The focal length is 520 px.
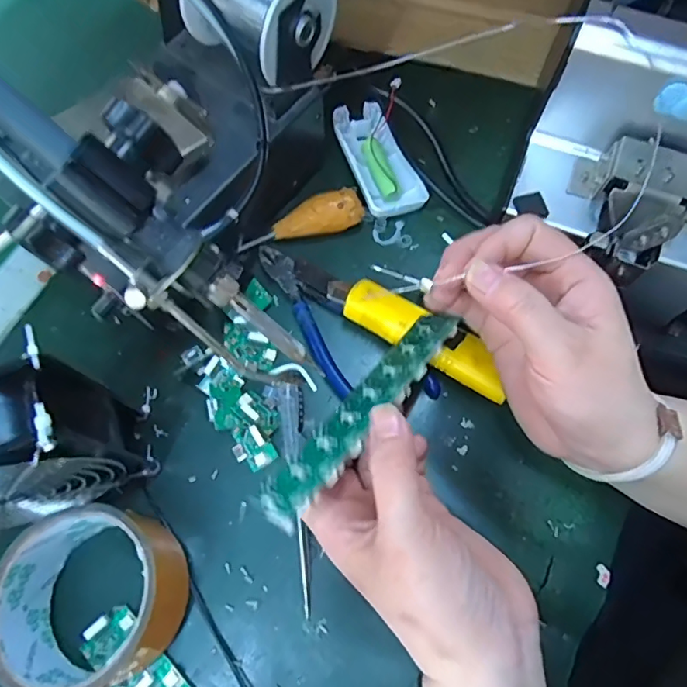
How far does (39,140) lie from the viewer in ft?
0.579

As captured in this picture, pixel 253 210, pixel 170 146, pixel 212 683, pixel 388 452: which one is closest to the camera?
pixel 170 146

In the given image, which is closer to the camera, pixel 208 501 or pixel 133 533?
pixel 133 533

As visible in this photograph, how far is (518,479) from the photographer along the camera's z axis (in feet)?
1.067

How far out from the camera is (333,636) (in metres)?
0.295

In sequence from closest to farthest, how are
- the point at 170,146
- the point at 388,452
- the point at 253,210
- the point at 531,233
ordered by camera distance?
the point at 170,146
the point at 388,452
the point at 531,233
the point at 253,210

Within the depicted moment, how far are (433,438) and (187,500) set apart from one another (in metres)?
0.158

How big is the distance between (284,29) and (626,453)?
28.2 cm

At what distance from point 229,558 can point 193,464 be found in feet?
0.203

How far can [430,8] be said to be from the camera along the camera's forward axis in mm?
415

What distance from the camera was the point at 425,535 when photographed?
21.9 centimetres

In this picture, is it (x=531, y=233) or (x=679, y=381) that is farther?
(x=679, y=381)

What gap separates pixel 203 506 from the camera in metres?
0.321

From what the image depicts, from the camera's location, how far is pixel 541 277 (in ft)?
0.865

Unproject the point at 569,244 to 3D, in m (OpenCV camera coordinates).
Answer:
(0.112, -0.049, 0.258)

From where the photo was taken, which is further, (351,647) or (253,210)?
(253,210)

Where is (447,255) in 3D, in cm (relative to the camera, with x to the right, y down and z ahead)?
(5.4, -4.6, 27.1)

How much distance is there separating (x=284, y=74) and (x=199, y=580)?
300 mm

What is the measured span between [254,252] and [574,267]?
8.28 inches

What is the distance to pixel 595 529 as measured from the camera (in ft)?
1.027

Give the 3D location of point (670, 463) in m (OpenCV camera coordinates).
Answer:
(0.165, 0.060, 0.263)

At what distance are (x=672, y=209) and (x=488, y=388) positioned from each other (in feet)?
0.443

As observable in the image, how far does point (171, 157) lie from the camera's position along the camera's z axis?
210 mm
